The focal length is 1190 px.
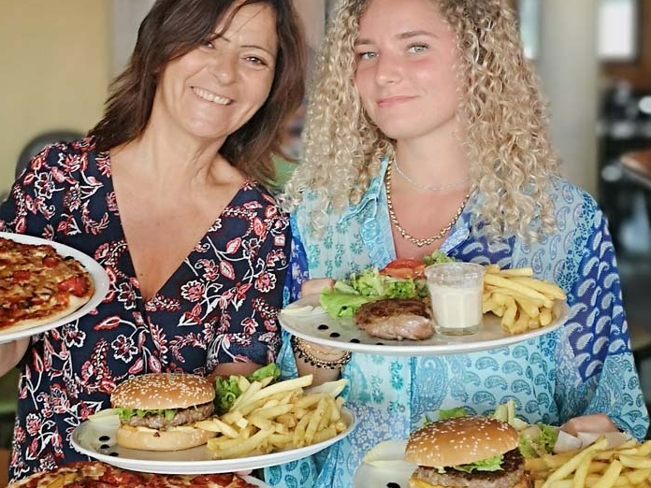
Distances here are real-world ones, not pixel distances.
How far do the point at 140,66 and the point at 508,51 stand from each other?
2.47 feet

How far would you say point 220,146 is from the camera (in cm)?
245

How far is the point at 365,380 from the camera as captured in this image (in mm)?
2125

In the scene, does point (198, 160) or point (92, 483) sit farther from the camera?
point (198, 160)

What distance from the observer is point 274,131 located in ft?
8.28

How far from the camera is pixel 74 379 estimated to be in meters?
2.26

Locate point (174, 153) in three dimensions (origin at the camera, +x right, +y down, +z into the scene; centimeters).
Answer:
(-31, -18, 241)

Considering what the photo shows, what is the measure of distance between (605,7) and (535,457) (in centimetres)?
1134

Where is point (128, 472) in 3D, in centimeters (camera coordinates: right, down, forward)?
(-35, 41, 210)

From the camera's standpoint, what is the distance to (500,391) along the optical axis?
81.6 inches

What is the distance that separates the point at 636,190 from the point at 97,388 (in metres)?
9.41

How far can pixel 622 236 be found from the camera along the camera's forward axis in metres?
10.7

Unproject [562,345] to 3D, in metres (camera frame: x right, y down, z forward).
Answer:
(0.41, 0.18, 2.09)

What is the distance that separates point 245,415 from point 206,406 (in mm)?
71

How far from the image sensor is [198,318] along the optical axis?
90.8 inches

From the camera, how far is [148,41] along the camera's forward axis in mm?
2345

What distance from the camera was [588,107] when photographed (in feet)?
19.6

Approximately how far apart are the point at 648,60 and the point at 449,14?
436 inches

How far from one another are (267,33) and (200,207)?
1.22 ft
